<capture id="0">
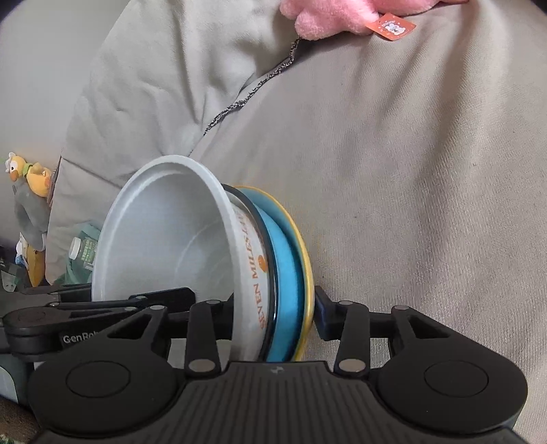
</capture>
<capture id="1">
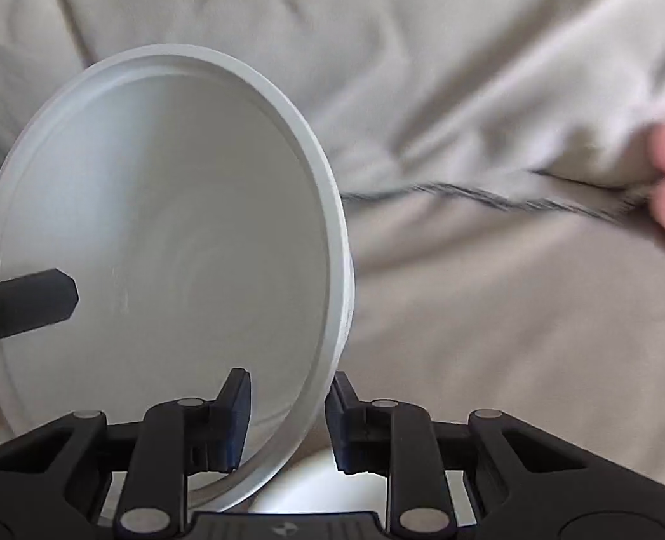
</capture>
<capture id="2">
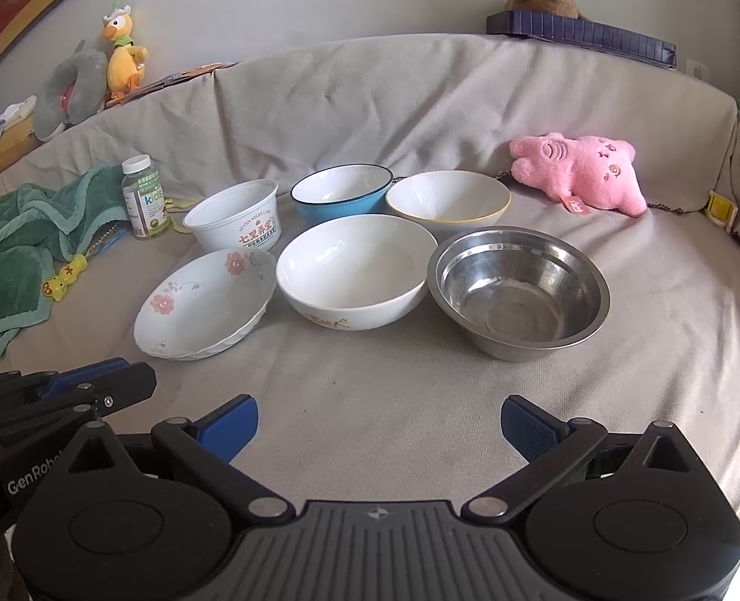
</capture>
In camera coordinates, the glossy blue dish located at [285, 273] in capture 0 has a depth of 0.098 m.
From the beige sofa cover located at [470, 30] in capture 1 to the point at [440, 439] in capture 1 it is 0.334 m.
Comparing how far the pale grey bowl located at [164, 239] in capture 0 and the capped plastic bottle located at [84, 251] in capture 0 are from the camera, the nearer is the pale grey bowl.
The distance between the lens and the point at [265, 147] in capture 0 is 0.274 m.
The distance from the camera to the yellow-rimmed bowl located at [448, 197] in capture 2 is 0.496 m.
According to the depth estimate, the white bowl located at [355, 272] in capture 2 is 0.429 m from the camera.
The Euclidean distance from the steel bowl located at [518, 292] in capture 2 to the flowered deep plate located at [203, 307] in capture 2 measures 0.368 m.
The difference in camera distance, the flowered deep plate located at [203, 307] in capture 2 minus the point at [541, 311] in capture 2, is 0.079 m.
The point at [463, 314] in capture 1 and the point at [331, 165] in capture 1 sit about 0.183 m from each other.
